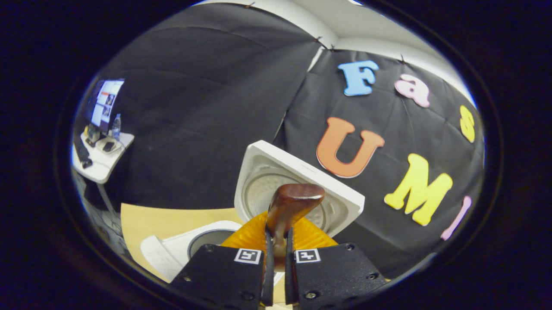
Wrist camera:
**Question:** How far into the scene is the dark wooden spoon at (294, 204), counting from the camera? Measure in centimetres. A rough figure will do. Return JSON.
**Answer:** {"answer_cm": 8}

**Question:** Tell me how far it is between the spot at (228, 212) and the dark wooden spoon at (294, 204). Measure in centimetres. A rough figure will do. Return JSON.
**Answer:** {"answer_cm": 59}

**Question:** What is the depth value of the spot at (228, 212)? Measure in centimetres. A rough figure will do. Return JSON.
**Answer:** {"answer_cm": 56}

**Question:** What's the depth of the spot at (329, 70) in this frame? Measure in centimetres. A rough figure will do. Return JSON.
**Answer:** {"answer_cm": 69}

**Question:** camera to the spot at (256, 104) distance pls
Measure in centimetres. A rough figure will do. Return JSON.
**Answer:** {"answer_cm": 72}

**Question:** What's the spatial distance between the spot at (173, 90) and the spot at (182, 140)? Measure in centimetres. A rough figure will do. Return JSON.
**Answer:** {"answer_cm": 41}

